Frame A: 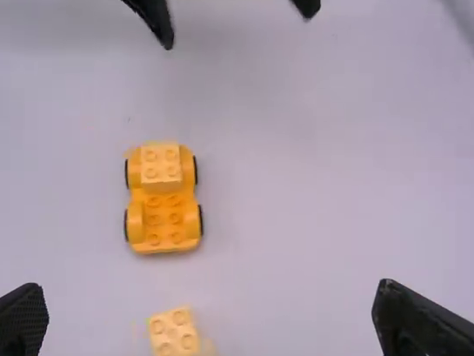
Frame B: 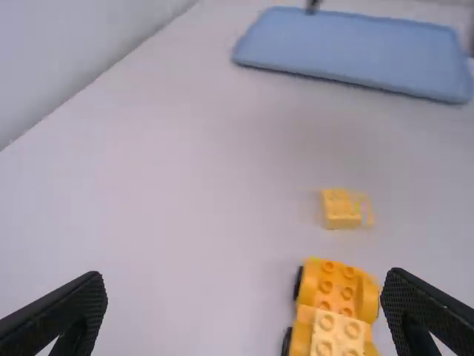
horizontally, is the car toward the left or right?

right

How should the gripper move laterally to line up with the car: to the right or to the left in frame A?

left

